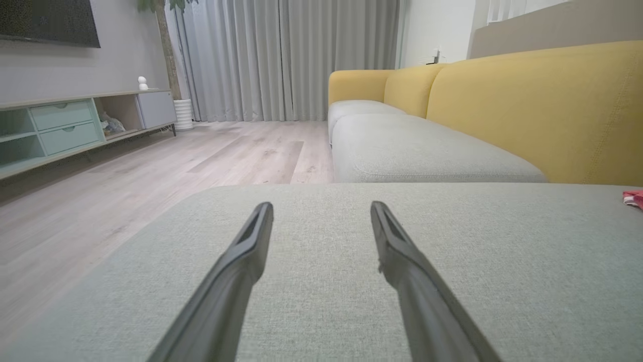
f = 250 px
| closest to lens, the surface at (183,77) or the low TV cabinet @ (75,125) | the low TV cabinet @ (75,125) |
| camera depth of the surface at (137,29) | 2.49 meters |
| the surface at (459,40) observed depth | 1.74 meters |
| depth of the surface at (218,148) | 2.19 meters |
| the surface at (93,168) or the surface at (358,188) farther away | the surface at (93,168) |
